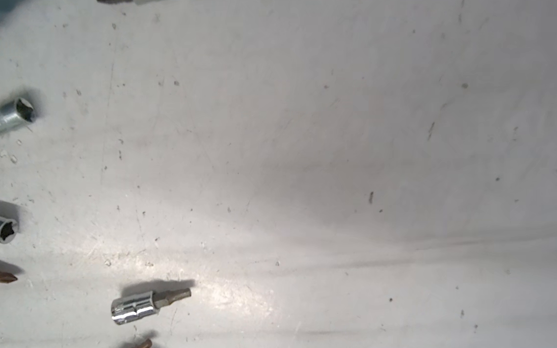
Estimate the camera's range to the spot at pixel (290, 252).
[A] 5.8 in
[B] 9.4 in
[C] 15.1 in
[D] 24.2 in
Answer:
[A]
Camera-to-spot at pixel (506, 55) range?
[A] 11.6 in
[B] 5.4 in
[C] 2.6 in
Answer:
[B]
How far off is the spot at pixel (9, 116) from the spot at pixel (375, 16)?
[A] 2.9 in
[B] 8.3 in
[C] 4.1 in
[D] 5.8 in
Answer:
[D]
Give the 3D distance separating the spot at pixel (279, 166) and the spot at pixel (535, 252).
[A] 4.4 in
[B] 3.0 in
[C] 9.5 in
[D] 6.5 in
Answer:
[A]
